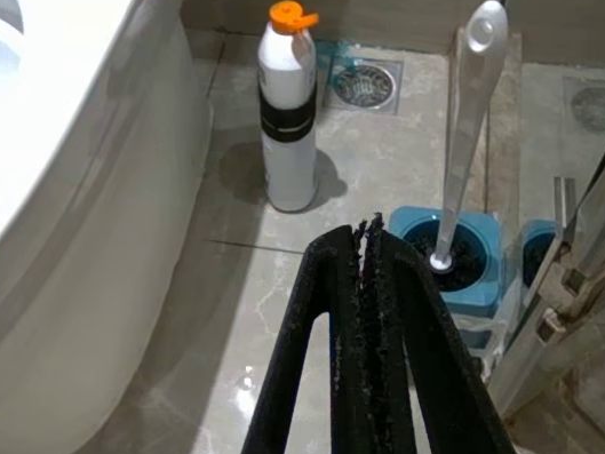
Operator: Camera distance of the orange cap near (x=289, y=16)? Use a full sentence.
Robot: The distance between the lens and the orange cap near (x=289, y=16) is 27.9in.
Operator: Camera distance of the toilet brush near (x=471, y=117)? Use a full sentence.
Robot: The distance between the lens and the toilet brush near (x=471, y=117) is 19.5in.
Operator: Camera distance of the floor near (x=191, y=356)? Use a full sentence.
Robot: The distance between the lens and the floor near (x=191, y=356) is 31.3in.
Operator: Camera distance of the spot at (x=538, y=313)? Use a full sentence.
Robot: The distance between the lens and the spot at (x=538, y=313) is 20.8in.
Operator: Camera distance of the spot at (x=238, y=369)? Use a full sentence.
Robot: The distance between the lens and the spot at (x=238, y=369) is 30.9in.
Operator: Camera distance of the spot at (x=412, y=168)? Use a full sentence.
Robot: The distance between the lens and the spot at (x=412, y=168) is 37.1in.
